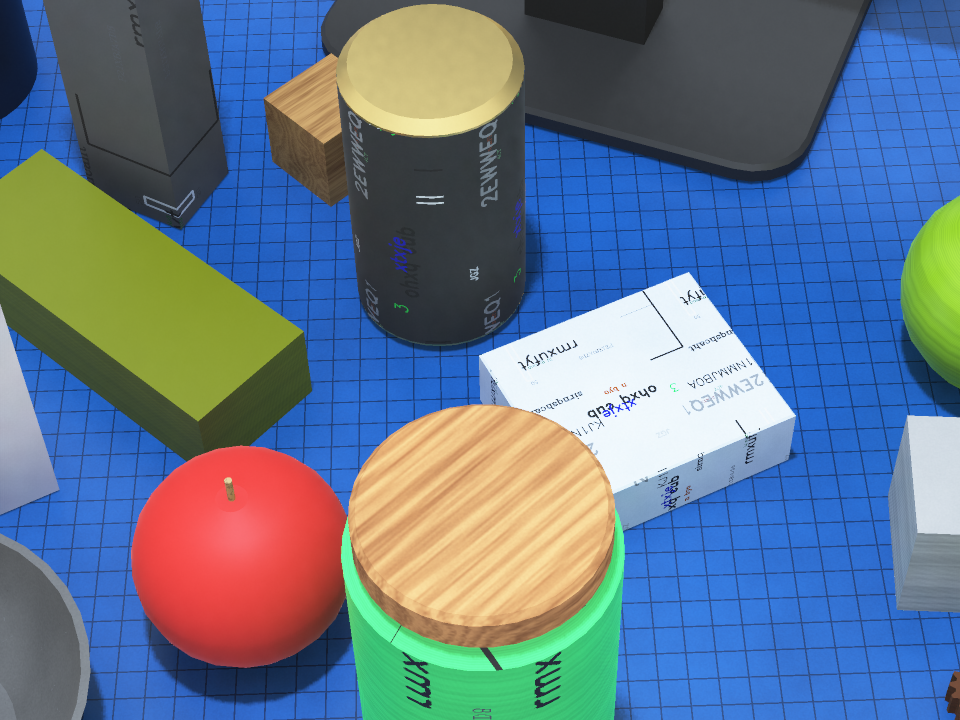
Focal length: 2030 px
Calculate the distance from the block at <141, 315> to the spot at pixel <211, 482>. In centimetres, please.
roughly 11.0 centimetres
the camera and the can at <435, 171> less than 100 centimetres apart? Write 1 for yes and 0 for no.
1
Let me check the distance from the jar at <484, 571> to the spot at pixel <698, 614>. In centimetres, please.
roughly 18.2 centimetres
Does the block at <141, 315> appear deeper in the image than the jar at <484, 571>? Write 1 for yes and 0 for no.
1
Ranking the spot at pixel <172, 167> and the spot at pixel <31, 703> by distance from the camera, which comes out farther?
the spot at pixel <172, 167>
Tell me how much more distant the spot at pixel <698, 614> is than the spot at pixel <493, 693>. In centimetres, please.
roughly 14.9 centimetres
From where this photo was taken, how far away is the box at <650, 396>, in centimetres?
roughly 73.0 centimetres
